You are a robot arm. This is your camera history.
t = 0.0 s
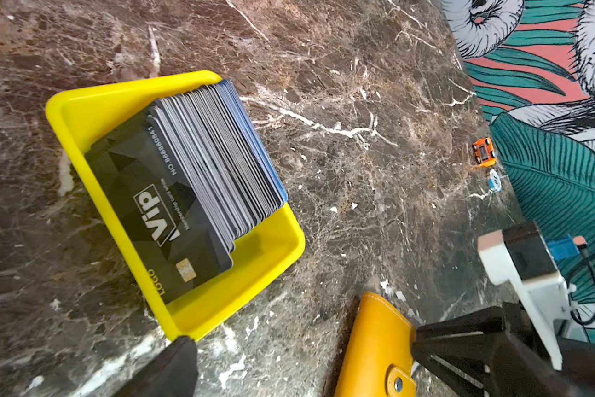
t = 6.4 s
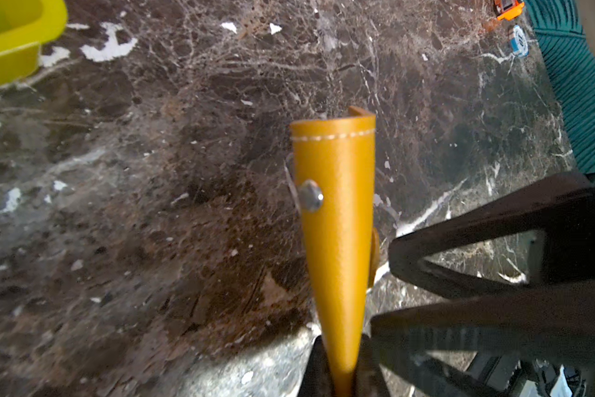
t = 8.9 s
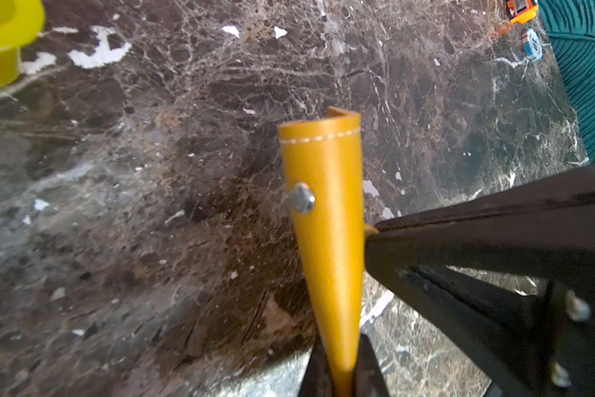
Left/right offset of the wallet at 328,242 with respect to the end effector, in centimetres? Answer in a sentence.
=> My estimate is 0.2 cm left.
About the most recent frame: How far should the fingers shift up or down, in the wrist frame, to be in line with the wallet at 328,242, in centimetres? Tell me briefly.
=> Roughly 4.3 cm up.
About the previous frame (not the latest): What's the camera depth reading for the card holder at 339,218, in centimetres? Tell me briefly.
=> About 7.0 cm from the camera.
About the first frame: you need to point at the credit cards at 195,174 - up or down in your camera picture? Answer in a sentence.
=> Move the hand up.
